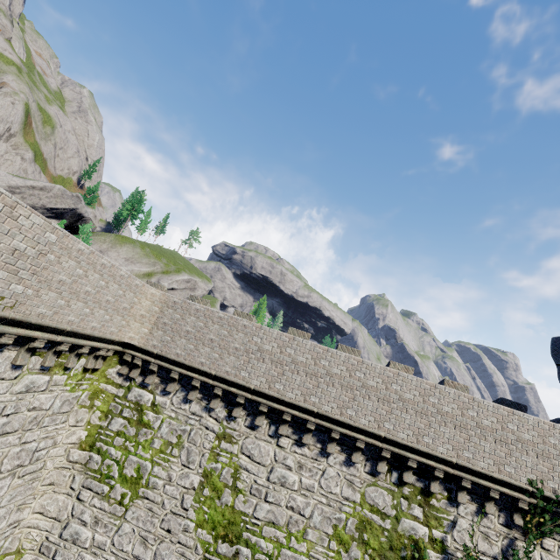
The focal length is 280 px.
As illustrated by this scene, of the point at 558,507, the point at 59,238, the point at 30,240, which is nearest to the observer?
the point at 30,240

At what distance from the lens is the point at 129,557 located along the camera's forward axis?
10148mm

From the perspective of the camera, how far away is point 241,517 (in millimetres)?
10469

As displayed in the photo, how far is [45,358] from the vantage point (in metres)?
8.92

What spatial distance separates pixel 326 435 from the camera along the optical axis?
11305mm

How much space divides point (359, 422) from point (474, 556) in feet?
19.1

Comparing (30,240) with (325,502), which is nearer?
(30,240)

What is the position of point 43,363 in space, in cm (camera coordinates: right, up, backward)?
(-750, -265, -888)

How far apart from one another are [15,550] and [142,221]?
59.0 meters

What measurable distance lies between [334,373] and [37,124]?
8105 cm

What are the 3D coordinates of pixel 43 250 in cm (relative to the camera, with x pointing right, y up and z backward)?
(-620, 77, -733)

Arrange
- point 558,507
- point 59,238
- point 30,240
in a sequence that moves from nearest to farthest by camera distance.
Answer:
point 30,240 < point 59,238 < point 558,507

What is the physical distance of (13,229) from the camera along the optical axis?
650 cm

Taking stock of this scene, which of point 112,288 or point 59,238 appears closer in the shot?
point 59,238

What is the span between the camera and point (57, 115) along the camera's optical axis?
67.9m

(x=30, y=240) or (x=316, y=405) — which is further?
(x=316, y=405)

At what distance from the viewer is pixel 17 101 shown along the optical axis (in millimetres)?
54219

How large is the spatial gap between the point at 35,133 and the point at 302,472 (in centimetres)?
8006

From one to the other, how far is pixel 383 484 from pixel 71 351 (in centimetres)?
1258

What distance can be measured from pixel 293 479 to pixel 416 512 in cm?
465

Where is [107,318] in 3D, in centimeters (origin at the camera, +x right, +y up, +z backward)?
(-648, -143, -1049)

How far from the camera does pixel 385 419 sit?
36.1ft

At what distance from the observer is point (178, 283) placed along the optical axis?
52406 mm
